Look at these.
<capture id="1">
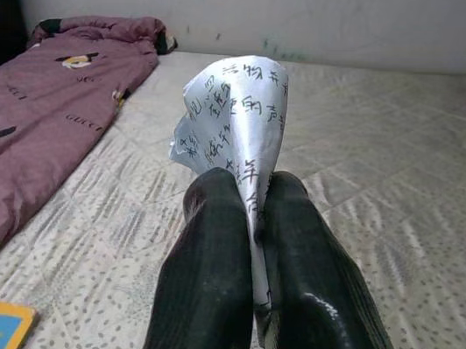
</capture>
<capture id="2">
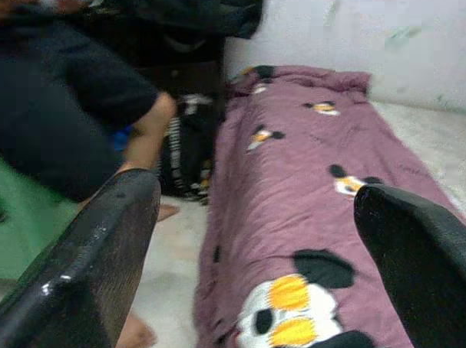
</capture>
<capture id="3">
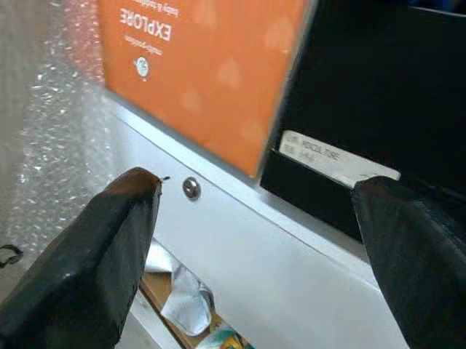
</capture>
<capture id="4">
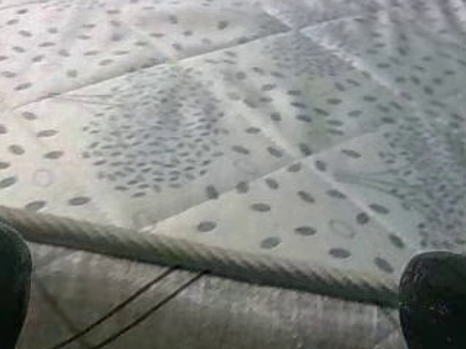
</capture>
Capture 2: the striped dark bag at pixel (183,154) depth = 1.104 m
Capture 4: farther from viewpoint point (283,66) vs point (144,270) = Point (283,66)
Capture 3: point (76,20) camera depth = 0.253 m
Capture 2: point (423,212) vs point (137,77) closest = Point (423,212)
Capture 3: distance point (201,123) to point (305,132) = 0.084 m
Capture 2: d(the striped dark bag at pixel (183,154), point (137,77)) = 0.355 m
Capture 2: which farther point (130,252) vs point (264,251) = Point (264,251)
